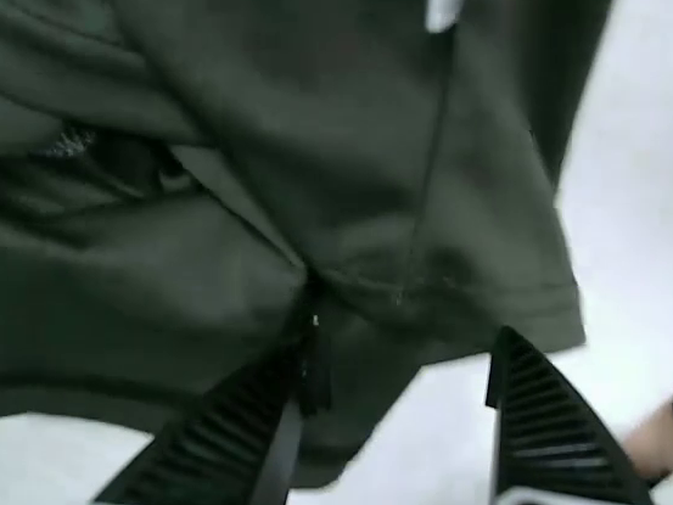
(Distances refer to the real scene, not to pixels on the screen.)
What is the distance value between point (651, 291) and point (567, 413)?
95mm

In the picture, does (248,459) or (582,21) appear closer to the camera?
(248,459)

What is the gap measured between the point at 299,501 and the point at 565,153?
0.15 meters

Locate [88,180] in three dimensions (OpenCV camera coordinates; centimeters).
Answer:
(-6.0, -1.7, 13.6)

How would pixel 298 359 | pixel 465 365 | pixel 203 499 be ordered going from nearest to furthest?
pixel 203 499, pixel 298 359, pixel 465 365

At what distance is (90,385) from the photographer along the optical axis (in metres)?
0.15

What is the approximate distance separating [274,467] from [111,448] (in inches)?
4.58

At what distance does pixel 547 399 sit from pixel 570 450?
1.3 cm

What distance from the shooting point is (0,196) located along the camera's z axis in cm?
13.1

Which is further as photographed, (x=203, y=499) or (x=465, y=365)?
(x=465, y=365)

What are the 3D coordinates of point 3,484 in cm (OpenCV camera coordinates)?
(-11.6, 8.1, 19.4)

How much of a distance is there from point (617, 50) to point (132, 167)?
122mm

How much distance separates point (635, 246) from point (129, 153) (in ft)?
0.47

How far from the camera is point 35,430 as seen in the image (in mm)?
182

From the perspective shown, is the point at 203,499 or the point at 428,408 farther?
the point at 428,408

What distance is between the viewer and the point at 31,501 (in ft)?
0.65

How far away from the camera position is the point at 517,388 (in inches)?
4.08

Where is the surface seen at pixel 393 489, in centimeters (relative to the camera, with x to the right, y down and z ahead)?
(2.1, 8.8, 20.6)

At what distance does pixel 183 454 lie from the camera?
0.09 metres

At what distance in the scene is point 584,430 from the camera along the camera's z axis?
0.299 ft

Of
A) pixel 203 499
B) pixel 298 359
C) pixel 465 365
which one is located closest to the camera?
pixel 203 499

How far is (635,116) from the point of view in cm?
14.4

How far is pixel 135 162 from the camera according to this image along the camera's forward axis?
13.6cm
